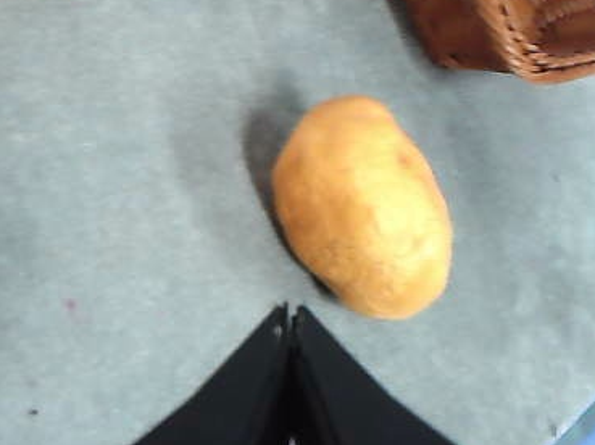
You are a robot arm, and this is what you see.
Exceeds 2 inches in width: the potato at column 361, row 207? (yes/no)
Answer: yes
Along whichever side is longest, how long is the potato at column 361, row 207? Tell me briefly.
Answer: The longest measurement of the potato at column 361, row 207 is around 4 inches.
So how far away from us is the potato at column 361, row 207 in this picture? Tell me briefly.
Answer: The distance between the lens and the potato at column 361, row 207 is 10 inches.
